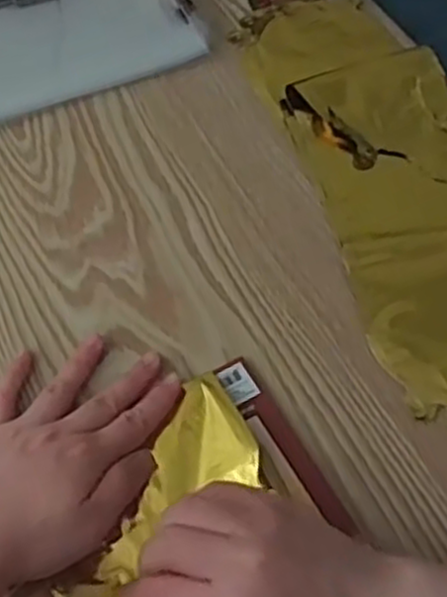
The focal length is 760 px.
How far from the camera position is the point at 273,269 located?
0.495 meters

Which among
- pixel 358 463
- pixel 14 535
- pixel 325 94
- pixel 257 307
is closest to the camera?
pixel 14 535

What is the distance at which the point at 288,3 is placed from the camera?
2.058ft

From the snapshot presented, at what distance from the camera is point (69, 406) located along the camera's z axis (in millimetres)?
422

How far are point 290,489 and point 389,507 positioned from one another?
0.175 ft

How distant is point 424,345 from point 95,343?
7.72 inches

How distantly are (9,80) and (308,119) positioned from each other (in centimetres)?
23.0

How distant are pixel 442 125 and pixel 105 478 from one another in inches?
14.21

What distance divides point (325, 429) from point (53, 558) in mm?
168

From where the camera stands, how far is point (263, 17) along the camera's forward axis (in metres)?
0.617

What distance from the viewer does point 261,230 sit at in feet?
1.674

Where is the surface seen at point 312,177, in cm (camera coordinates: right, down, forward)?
(6.2, -8.6, 53.6)

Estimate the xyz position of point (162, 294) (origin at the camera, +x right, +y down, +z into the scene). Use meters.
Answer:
(-0.039, -0.003, 0.478)

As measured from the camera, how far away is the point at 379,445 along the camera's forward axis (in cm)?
44.2

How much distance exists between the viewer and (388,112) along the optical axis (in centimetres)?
56.4

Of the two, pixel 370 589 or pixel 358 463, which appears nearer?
pixel 370 589

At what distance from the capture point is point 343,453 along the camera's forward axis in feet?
1.432

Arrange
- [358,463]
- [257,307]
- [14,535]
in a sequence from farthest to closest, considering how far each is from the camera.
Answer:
[257,307] → [358,463] → [14,535]

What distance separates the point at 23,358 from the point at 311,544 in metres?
0.190

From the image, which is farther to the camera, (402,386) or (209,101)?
(209,101)

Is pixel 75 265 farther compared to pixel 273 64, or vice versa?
pixel 273 64

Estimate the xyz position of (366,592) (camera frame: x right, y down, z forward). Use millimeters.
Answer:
(61, 128, 355)

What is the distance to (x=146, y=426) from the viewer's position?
41.7cm
